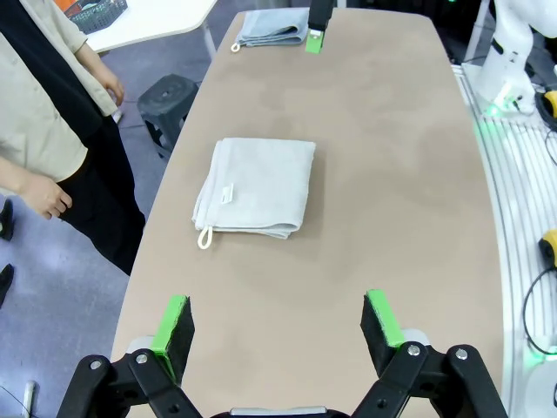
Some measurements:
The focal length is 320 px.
**Question:** Estimate how far from the lens the towel at (271, 26) is. Report lengths in inches. Format: JSON
**Answer:** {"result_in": 29.0}

**Question:** Of the two, the dark stool at (173, 96) and the surface at (188, 381), which one is farther back? Format: JSON
**Answer:** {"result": "dark stool at (173, 96)"}

**Question:** If you measured from the camera, how much farther would the surface at (333, 200) be than the surface at (338, 385) in inches? Format: JSON
**Answer:** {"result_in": 5.1}

**Question:** From the camera's point of view, which is nearer: the surface at (440, 101) or the surface at (10, 213)? Format: JSON
**Answer:** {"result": "surface at (440, 101)"}

**Question:** What depth does the camera see the surface at (24, 261) at in inches? Format: JSON
**Answer:** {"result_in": 62.7}

**Question:** How far off is the surface at (425, 190) from whoever took this picture in inches? Format: JSON
**Answer:** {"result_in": 19.2}

